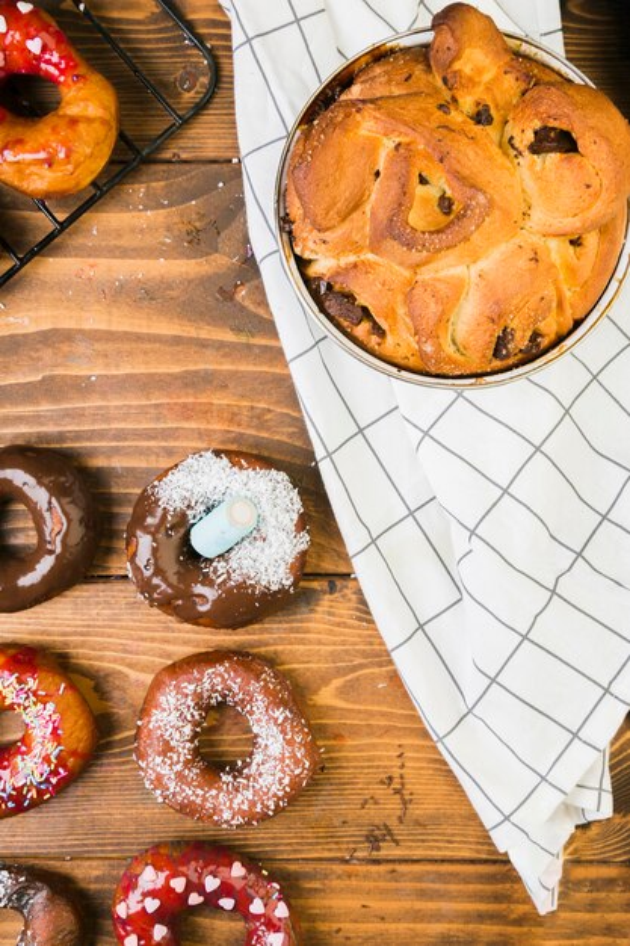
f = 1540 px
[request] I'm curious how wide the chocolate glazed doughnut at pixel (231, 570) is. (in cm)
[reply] 8.8 cm
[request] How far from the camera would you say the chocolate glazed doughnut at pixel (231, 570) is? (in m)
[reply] 0.748 m
